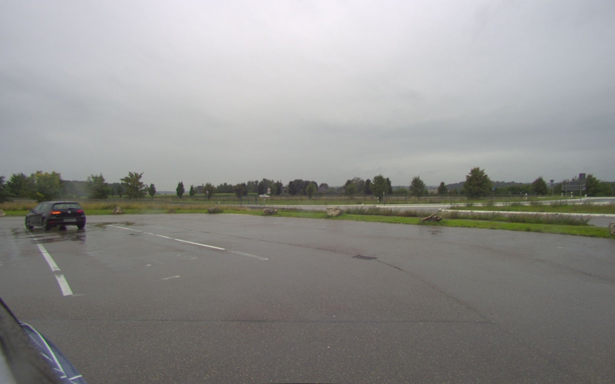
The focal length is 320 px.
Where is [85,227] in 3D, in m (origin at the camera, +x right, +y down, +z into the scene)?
(-11.51, 1.86, 16.92)

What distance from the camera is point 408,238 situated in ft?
31.5

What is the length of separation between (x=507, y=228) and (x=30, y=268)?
1366 centimetres

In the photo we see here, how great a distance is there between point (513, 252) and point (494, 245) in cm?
85

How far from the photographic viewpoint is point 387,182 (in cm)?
5374

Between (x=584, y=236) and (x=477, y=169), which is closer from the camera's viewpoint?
(x=584, y=236)

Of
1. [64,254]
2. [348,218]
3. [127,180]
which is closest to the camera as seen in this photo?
[64,254]

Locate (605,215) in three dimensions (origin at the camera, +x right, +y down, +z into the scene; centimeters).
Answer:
(2256, 181, 2379)

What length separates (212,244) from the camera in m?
9.97

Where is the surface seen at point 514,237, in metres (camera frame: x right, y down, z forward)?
(5.99, 1.29, 9.02)

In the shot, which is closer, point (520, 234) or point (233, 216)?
point (520, 234)

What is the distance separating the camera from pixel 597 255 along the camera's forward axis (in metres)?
6.60

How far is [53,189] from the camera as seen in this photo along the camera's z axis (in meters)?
56.0

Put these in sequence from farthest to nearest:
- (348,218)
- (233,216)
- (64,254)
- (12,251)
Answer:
(233,216) > (348,218) > (12,251) > (64,254)

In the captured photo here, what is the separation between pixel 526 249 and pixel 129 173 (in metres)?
81.0

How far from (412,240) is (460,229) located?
11.1 ft

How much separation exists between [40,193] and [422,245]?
7004 cm

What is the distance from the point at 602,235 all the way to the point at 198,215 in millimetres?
23952

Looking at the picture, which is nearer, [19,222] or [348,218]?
[348,218]

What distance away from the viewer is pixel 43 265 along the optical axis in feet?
23.6

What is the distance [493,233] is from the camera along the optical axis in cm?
1010

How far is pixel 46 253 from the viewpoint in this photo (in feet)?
29.0

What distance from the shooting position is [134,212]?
1171 inches
